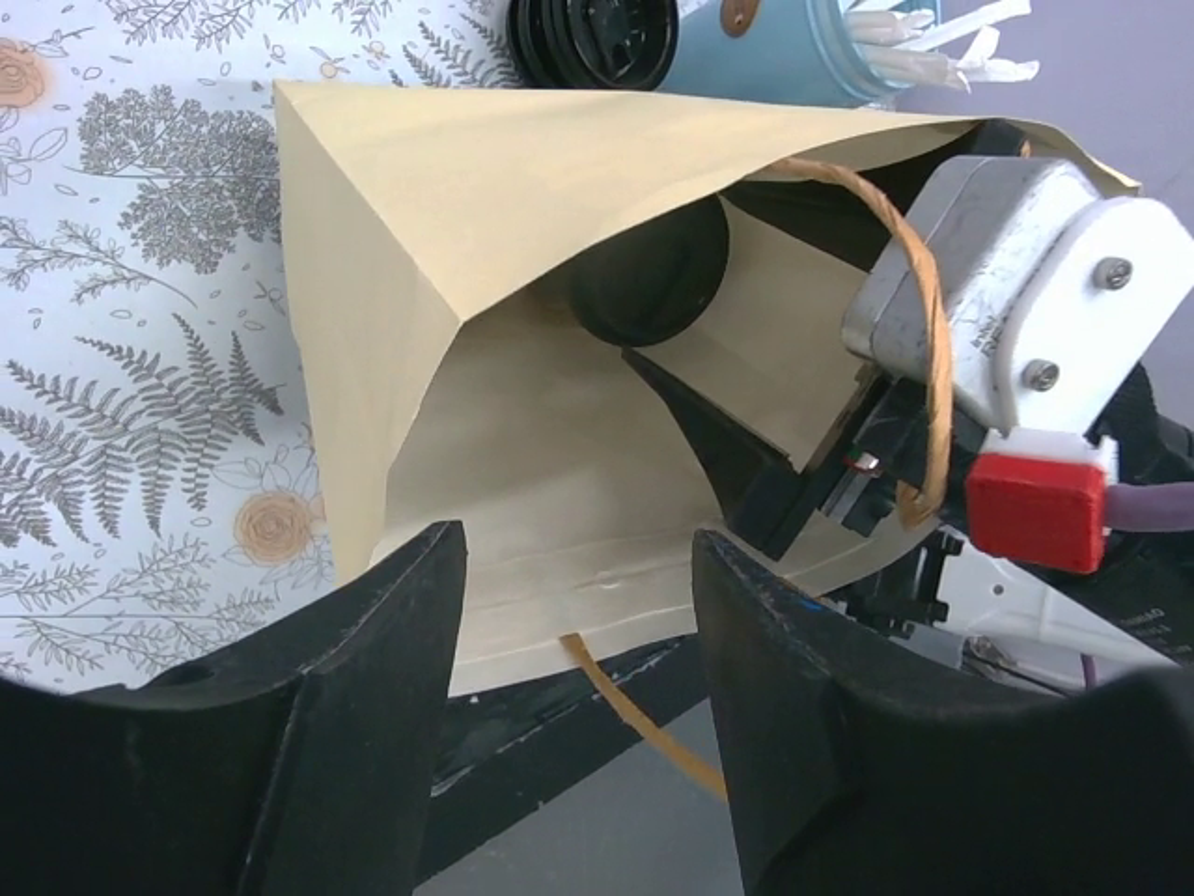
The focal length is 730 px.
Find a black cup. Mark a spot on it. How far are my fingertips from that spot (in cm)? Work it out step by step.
Where the fingertips would meet: at (575, 543), depth: about 14.9 cm
Black cup: at (569, 45), depth: about 41.1 cm
Ahead = object depth - fingertip depth = 41.1 - 14.9 = 26.2 cm
Right of the fingertips: about -0.6 cm
Down from the fingertips: about -24.9 cm
Distance = sqrt(ahead^2 + right^2 + down^2) = sqrt(26.2^2 + (-0.6)^2 + (-24.9)^2) = 36.1 cm
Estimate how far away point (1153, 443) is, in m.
0.186
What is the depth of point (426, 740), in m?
0.118
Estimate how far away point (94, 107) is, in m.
0.342
